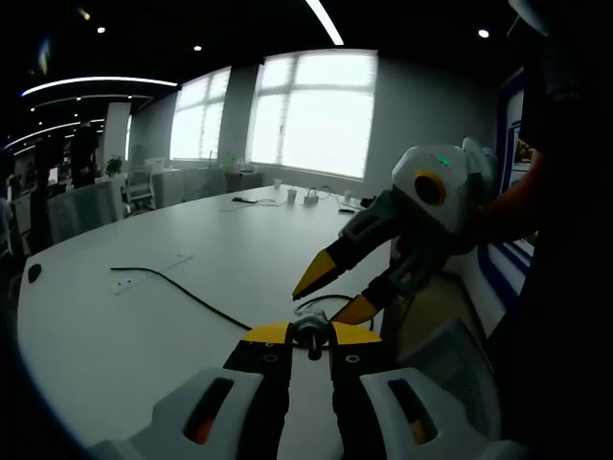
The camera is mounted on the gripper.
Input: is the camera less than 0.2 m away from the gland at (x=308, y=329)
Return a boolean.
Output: true
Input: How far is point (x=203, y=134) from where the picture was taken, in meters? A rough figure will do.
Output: 3.2 m
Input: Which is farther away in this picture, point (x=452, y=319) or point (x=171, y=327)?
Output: point (x=171, y=327)
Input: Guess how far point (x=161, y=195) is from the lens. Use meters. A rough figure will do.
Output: 2.8 m
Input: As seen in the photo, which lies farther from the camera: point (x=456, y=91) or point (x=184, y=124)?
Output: point (x=184, y=124)
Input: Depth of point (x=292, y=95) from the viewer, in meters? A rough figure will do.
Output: 2.4 m
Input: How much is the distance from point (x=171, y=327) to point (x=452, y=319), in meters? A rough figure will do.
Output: 0.5 m
